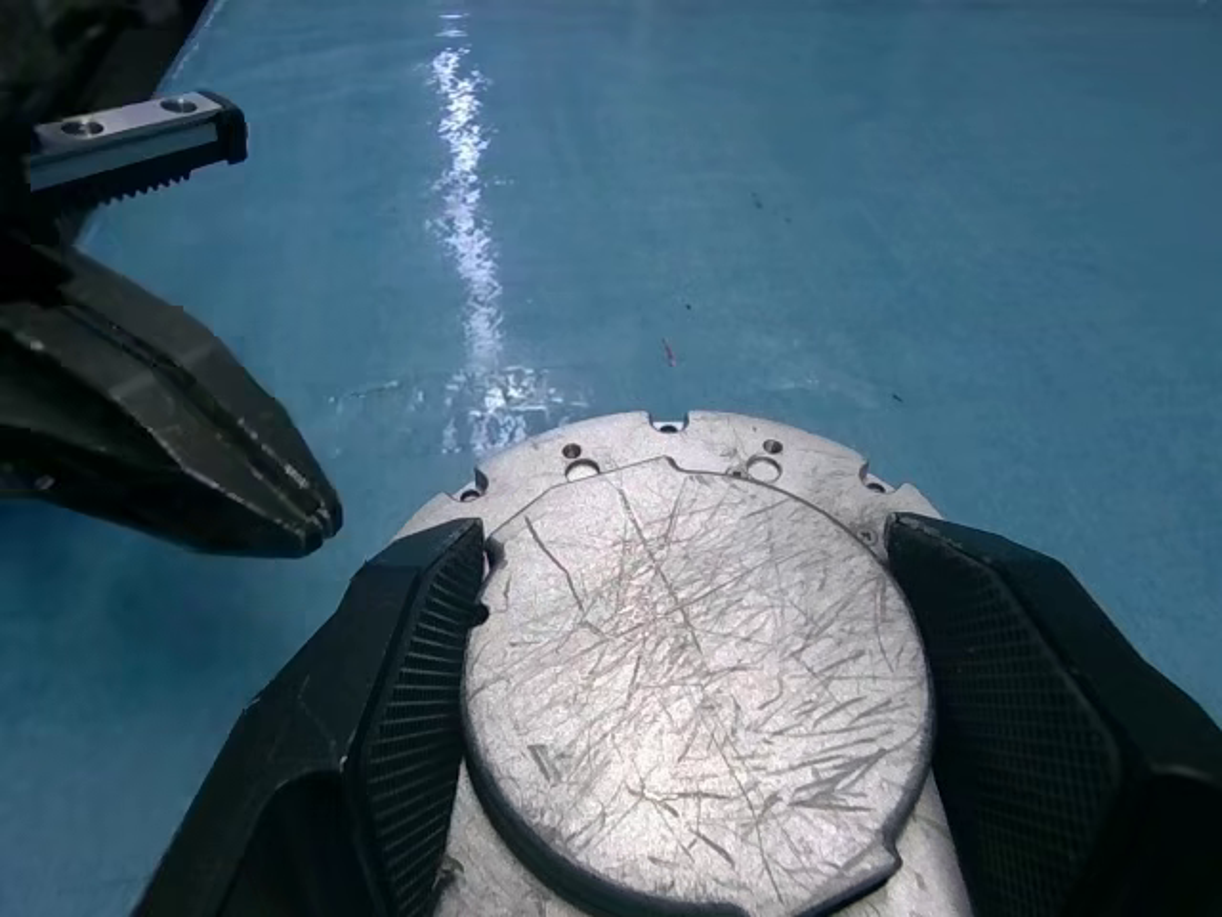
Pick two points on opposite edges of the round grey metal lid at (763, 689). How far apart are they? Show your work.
True span ≈ 5.2 cm
Opposite edges: (466, 680), (928, 694)
Span in the image = √((928 − 466)² + (694 − 680)²) = 462 px
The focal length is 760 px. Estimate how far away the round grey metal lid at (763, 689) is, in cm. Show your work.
Distance from the camera = focal length × true span / span in the image = 760 × 5.2 / 462 = 8.6 cm
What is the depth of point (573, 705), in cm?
8.6
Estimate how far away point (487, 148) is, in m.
0.29
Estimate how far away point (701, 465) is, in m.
0.11
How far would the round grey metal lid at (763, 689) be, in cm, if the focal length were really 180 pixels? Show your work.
Distance from the camera = focal length × true span / span in the image = 180 × 5.2 / 462 = 2.0 cm
